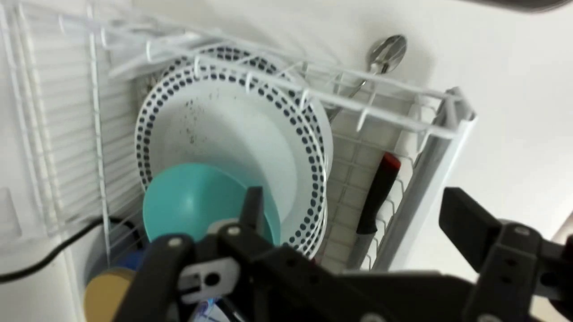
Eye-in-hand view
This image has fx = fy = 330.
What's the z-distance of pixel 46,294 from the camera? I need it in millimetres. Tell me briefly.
It's roughly 512 mm from the lens.
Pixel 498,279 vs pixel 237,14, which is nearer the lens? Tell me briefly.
Pixel 498,279 is closer to the camera.
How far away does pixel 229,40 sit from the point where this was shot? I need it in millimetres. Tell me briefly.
That's 412 mm.
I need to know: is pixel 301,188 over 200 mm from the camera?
Yes.
